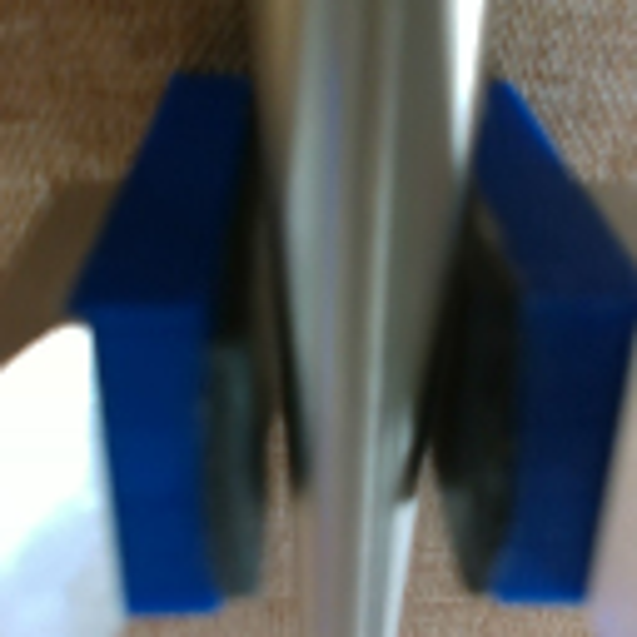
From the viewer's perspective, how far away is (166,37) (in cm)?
8.9

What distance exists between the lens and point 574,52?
9.1 cm

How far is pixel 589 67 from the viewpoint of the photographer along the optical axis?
3.63 inches

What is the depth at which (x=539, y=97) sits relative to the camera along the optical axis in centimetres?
9.3

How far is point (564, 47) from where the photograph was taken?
9.1cm

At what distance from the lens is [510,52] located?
0.298 ft

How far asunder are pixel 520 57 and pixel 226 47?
4.3 centimetres

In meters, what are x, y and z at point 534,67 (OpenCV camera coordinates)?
(0.032, -0.028, 0.092)

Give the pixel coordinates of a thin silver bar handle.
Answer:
[370, 226]

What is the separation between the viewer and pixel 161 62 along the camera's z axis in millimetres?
91

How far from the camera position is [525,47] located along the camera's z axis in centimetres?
9.1

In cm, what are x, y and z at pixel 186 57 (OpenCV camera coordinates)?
(-1.9, -2.8, 9.0)
